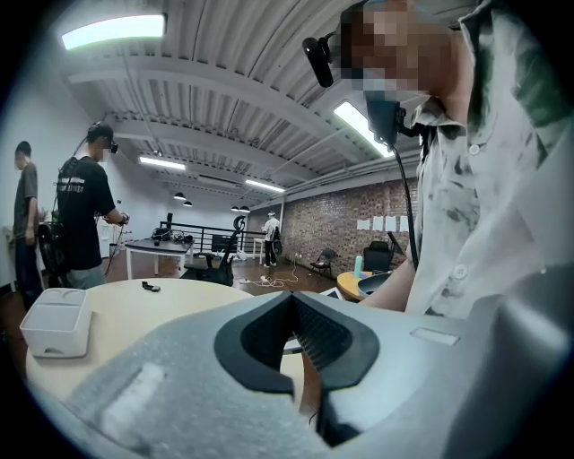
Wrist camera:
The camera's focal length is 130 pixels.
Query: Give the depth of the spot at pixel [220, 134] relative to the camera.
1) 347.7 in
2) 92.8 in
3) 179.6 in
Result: 2
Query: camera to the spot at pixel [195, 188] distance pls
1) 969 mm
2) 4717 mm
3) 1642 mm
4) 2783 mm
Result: 2
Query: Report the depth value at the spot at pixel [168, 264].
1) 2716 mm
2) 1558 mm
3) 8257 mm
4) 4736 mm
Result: 1
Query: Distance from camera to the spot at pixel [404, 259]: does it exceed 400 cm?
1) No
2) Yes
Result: 1
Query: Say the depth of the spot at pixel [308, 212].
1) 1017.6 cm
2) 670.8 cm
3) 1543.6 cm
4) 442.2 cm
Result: 4
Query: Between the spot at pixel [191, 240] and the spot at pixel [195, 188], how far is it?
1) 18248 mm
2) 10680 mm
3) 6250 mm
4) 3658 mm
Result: 4
